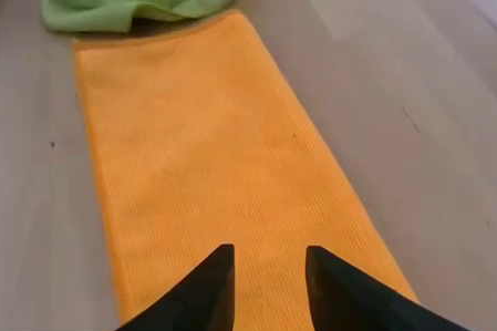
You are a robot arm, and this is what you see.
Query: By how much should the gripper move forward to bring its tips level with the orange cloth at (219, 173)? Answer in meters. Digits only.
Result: 0.127
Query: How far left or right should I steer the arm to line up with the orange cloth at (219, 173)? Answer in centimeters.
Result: left 2.8
